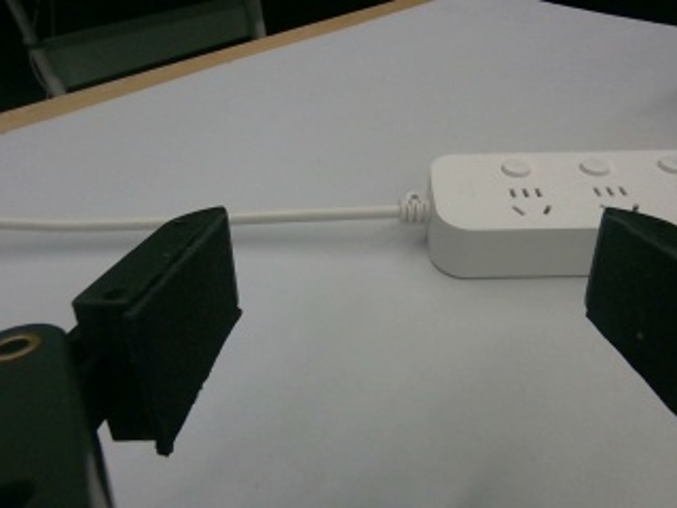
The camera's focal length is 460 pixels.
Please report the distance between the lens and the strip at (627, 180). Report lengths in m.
0.223m
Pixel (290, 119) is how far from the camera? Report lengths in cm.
37.7cm
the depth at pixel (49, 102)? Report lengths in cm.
45.6cm
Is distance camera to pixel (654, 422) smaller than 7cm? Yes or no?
no
